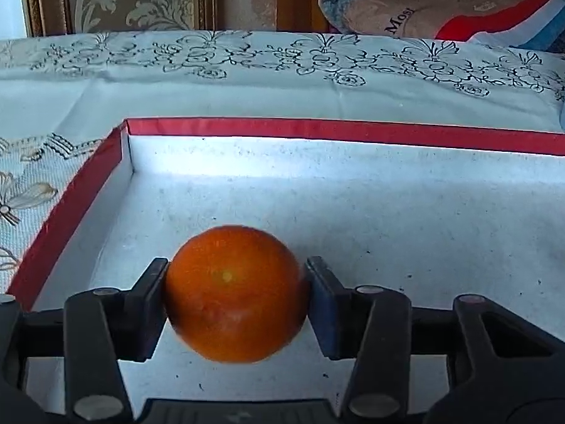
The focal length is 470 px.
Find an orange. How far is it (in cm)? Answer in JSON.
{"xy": [235, 291], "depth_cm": 12.5}
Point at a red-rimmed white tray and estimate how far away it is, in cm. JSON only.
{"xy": [367, 128], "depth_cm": 25.4}
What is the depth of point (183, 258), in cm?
13.5
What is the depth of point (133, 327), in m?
0.102
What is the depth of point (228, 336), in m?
0.123
